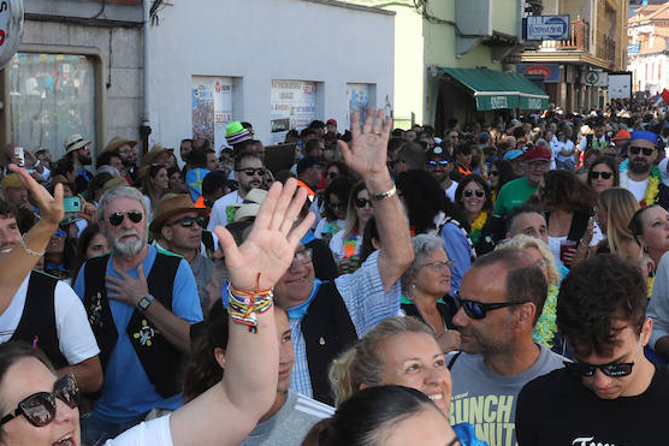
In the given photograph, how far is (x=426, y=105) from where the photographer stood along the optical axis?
1148 inches

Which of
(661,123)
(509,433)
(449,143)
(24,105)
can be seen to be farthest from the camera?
(661,123)

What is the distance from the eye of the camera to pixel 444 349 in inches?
217

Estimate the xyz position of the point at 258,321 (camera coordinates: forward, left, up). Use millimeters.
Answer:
(2938, 189, -243)

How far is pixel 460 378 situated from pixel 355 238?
3571 mm

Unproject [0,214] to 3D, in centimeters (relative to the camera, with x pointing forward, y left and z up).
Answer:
(571, 163, 4)

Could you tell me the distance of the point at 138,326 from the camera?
5.64 metres

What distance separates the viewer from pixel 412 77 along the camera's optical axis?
28.5 metres

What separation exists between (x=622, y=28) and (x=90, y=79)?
214ft

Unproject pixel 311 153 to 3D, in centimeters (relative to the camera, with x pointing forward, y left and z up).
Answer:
(1514, 31, 87)

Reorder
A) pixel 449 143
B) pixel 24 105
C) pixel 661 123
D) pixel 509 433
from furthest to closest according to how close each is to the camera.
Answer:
pixel 661 123 → pixel 449 143 → pixel 24 105 → pixel 509 433

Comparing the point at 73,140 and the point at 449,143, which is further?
the point at 449,143

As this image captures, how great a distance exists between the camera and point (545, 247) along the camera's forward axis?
5978mm

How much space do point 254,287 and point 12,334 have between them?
239 centimetres

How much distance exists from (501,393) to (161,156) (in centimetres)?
875

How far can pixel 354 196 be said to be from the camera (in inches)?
314

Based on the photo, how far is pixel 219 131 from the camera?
64.0 feet

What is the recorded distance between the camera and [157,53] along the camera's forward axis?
55.8 feet

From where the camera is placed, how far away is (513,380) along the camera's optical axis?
437 centimetres

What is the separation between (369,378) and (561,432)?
670 millimetres

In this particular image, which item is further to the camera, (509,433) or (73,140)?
(73,140)

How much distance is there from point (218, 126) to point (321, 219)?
10.7 meters
